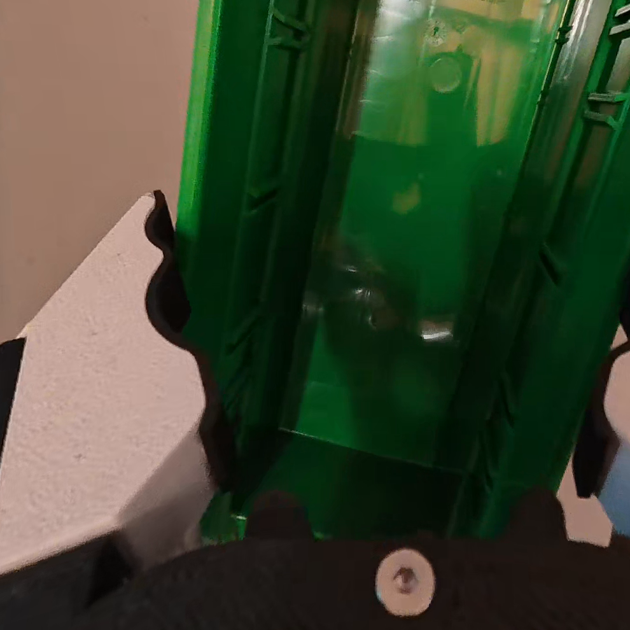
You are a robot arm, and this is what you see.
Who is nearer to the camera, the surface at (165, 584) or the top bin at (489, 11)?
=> The surface at (165, 584), it seems.
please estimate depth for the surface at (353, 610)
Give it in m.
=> The depth is 0.054 m.
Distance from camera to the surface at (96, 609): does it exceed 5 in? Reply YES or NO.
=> NO.
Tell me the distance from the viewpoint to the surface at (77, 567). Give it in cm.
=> Estimated at 6.5 cm.
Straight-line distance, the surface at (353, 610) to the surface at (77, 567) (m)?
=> The distance is about 0.030 m.
